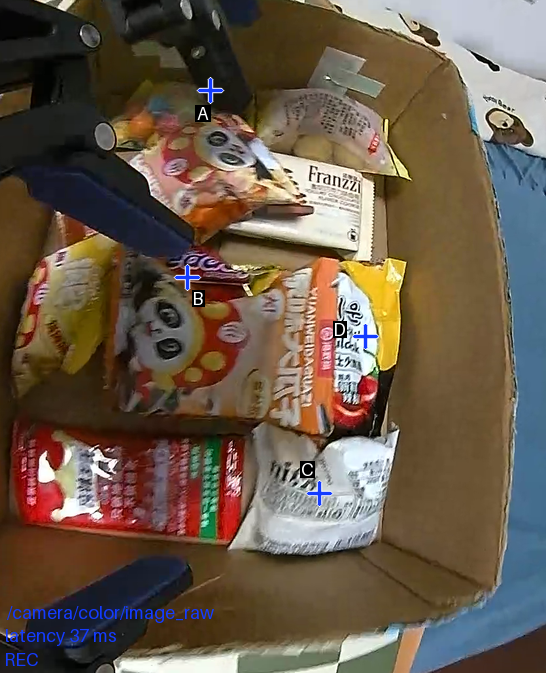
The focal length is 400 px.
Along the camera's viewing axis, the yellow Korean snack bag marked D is 0.25 m out.
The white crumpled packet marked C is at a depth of 0.20 m.
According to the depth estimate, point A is 0.24 m from the camera.
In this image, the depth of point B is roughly 0.22 m.
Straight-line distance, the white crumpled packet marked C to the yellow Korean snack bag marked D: 0.10 m.
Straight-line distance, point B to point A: 0.14 m.
